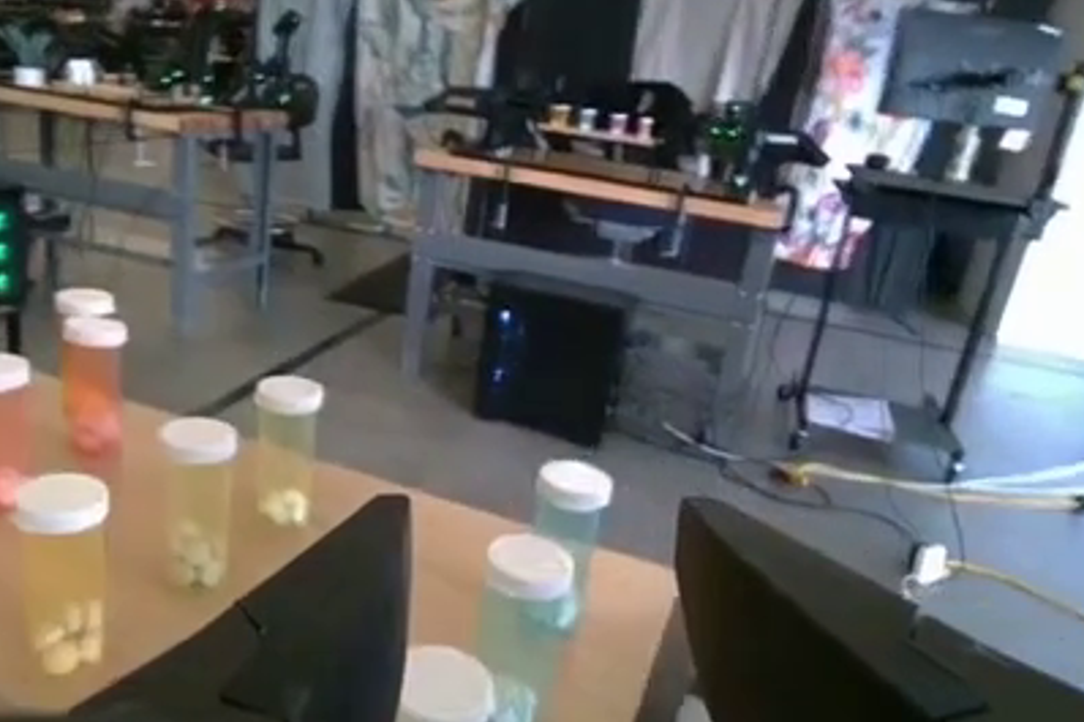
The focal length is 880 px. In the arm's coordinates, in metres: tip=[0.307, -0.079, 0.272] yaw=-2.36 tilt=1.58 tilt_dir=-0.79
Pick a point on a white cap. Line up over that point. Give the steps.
White cap: pixel (445, 690)
Spot straight below the gripper: below the image
Gap right in the image ≈ -0.007 m
Gap up in the image ≈ 0.077 m
Image right, in the arm's axes = (cos(yaw), sin(yaw)) = (cos(-2.36), sin(-2.36)) = (-0.710, -0.704)
Image up, in the arm's axes = (-sin(yaw), cos(yaw)) = (0.704, -0.710)
Move = gap right * image right + gap up * image up = -0.007 * (-0.710, -0.704) + 0.077 * (0.704, -0.710) = (0.059, -0.050) m
Goal = tip + move = (0.307, -0.079) + (0.059, -0.050) = (0.366, -0.129) m
Length of the move = sqrt(0.059^2 + (-0.050)^2) = 0.077 m
Lined up before moving (within 0.02 m)? 0.077 >= 0.02, so no
